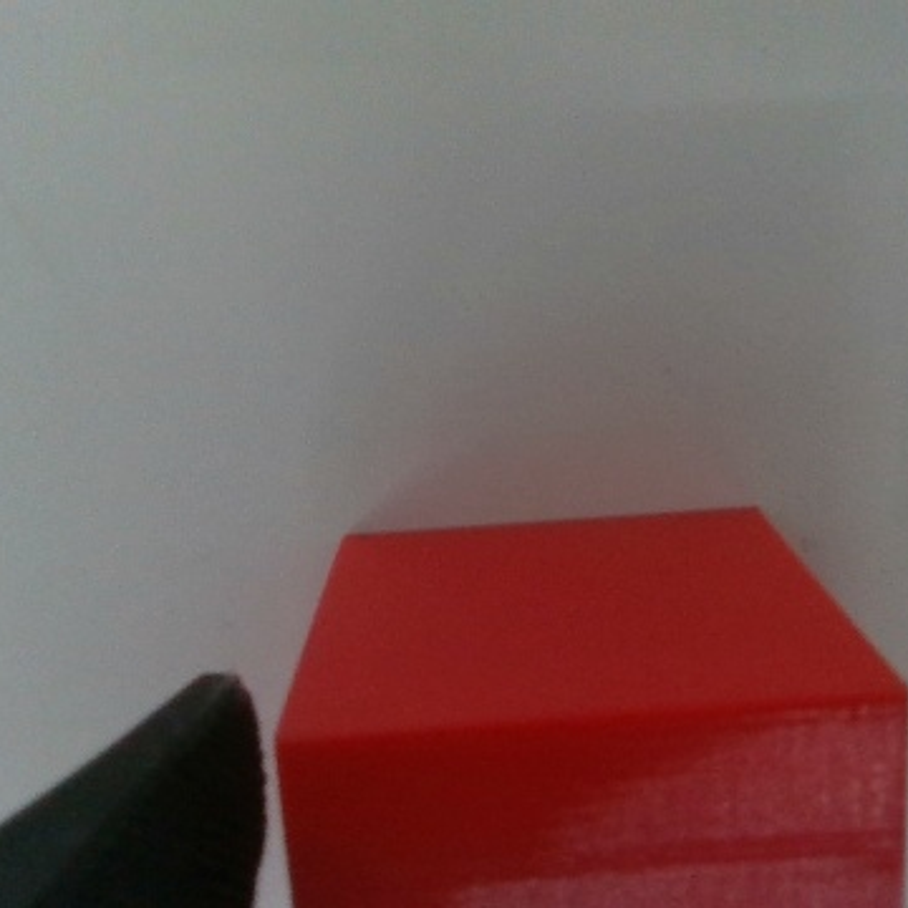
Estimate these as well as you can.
Determine the lateral and vertical displacement of the end effector required to align it with the red cube in the tool frame. Answer in a sentence. I'd say 0.2 centimetres left and 1.9 centimetres up.
How far does the camera sit from the red cube? Tell me briefly. Close to 9.8 centimetres.
